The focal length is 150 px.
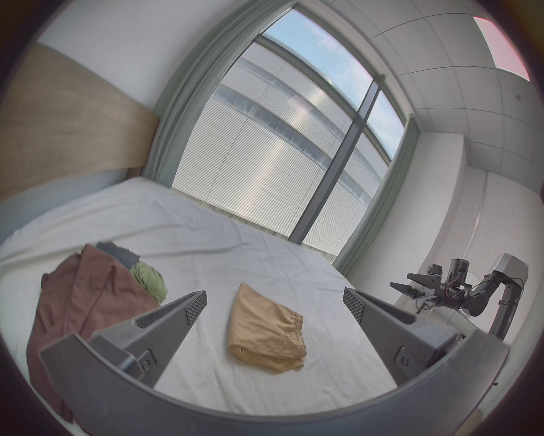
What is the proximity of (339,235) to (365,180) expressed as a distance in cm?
79.0

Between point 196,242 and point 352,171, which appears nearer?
point 196,242

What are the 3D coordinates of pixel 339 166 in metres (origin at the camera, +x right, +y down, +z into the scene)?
(0.709, -0.559, 1.436)

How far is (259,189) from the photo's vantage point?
135.3 cm

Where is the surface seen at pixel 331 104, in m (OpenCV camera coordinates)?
(0.650, -1.248, 1.288)

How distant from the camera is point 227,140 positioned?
111.8 cm

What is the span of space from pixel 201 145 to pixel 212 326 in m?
1.23

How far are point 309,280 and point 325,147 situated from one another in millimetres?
1329

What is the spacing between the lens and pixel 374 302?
0.203 ft

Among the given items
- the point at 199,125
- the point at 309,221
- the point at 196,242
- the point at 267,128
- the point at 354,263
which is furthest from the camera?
the point at 354,263

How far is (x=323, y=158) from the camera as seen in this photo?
1482 millimetres

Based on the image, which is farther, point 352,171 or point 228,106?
point 352,171

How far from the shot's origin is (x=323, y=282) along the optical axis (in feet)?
3.19

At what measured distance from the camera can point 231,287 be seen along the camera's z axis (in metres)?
0.50

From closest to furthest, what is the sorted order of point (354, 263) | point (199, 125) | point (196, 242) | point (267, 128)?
point (196, 242) < point (199, 125) < point (267, 128) < point (354, 263)

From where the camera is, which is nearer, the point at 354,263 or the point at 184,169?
the point at 184,169

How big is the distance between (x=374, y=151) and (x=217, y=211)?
204.7 centimetres

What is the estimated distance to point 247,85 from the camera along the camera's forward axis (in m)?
1.01

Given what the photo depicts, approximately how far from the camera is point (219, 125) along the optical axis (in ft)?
3.48

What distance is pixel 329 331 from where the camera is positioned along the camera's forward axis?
19.72 inches

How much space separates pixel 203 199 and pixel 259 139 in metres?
0.73

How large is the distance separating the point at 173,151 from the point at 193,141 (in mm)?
204

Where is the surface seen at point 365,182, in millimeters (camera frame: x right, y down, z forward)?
(1198, -465, 1677)
